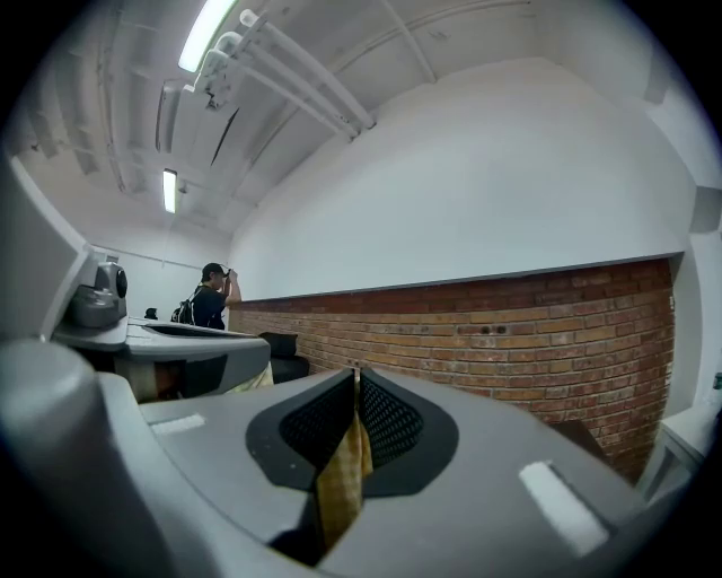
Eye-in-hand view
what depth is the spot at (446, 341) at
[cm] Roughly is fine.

I'd say 75 cm.

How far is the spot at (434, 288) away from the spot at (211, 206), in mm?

I'd say 4001 mm.

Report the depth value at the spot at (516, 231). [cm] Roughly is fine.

About 53 cm.

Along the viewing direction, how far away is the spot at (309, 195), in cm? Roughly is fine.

I'd say 151 cm.

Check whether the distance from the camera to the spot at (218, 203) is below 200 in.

Yes

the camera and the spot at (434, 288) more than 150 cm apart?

No

